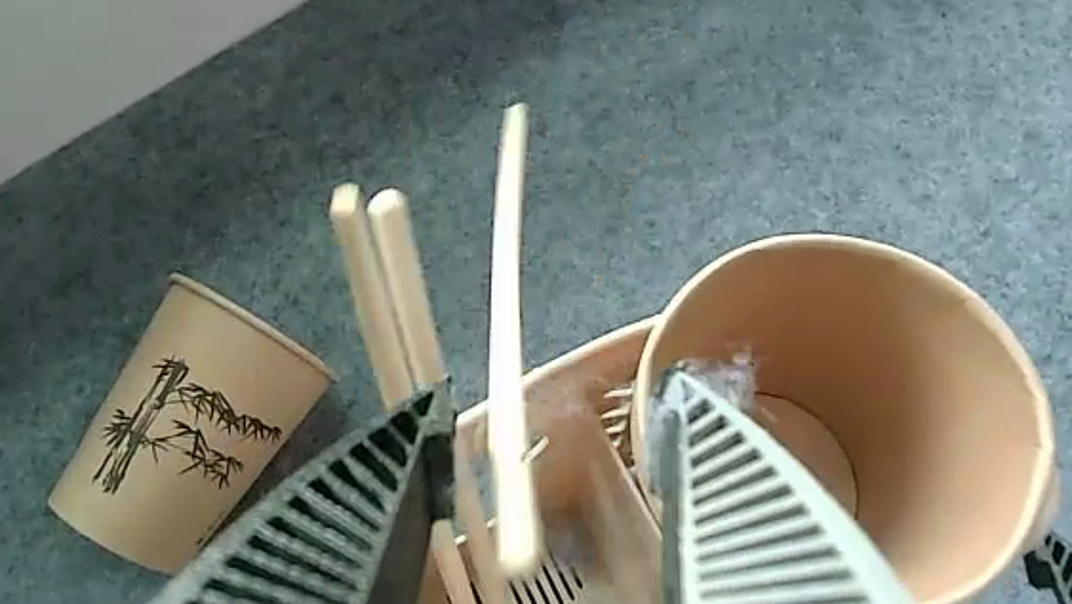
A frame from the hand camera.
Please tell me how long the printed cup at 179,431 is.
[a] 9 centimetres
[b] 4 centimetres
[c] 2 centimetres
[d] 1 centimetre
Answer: a
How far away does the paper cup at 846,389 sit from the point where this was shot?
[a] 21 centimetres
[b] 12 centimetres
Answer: a
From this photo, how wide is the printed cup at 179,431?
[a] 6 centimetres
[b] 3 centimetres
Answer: a
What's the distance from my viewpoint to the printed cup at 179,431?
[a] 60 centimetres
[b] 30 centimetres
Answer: b
